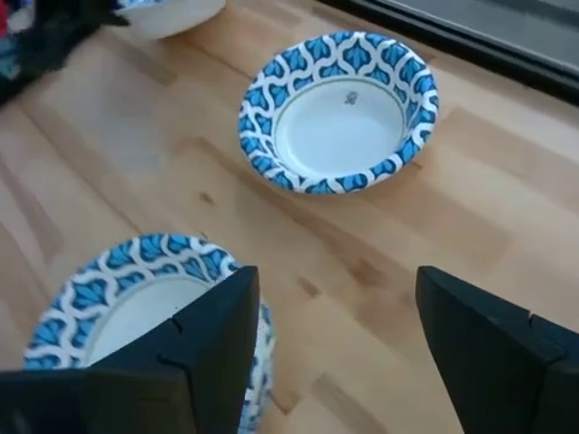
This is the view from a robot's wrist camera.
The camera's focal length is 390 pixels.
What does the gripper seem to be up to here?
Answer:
It seems to be handling or arranging patterned dishes on a table.
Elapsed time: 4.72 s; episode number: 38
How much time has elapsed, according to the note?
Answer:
The elapsed time is 4.72 s.
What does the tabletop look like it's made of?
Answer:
Light-coloured wood
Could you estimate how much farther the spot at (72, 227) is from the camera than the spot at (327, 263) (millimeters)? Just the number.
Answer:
92
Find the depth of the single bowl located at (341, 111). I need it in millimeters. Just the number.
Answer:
401
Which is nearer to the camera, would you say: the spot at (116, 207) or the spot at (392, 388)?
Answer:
spot at (392, 388)
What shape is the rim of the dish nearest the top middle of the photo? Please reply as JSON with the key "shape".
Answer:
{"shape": "round"}
